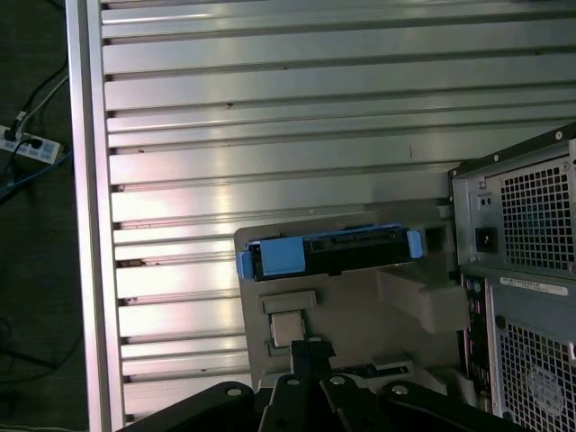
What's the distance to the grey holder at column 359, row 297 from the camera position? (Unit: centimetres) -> Depth: 36.9 centimetres.
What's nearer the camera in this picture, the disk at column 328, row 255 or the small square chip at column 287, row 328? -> The disk, it seems.
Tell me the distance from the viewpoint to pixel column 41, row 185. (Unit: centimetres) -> It's about 119.0 centimetres away.
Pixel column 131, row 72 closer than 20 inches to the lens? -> Yes
